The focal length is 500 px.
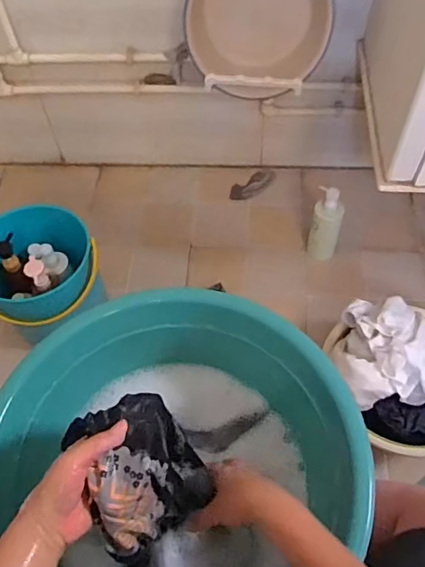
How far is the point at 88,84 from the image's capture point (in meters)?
1.312

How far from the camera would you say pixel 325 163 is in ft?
4.846

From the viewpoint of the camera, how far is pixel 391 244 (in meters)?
1.419

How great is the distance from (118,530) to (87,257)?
68.3cm

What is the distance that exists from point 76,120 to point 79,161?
159 mm

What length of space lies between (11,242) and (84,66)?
0.503 metres

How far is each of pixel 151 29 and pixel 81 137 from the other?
405 millimetres

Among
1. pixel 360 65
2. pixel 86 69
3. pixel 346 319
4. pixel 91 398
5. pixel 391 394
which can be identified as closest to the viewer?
pixel 91 398

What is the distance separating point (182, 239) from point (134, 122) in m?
0.349

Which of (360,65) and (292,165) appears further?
(292,165)

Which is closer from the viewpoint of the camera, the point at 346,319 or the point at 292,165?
the point at 346,319

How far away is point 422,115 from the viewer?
2.705 ft

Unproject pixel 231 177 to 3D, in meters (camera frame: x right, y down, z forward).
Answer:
(0.055, -0.311, 1.507)

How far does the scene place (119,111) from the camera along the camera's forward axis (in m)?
1.382

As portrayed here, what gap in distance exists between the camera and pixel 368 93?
1.100 m

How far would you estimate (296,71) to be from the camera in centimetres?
115.5

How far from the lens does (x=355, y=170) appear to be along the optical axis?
4.718ft

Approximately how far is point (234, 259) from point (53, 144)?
0.653 m

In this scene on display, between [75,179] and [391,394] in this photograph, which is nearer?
[391,394]

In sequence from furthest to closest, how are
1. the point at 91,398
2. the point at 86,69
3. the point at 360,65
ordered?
the point at 86,69
the point at 360,65
the point at 91,398

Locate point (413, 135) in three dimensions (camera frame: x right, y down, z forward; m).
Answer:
(0.333, -0.244, 0.856)

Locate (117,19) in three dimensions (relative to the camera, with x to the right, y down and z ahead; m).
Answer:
(-0.220, -0.606, 1.184)

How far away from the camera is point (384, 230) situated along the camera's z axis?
142.9 centimetres
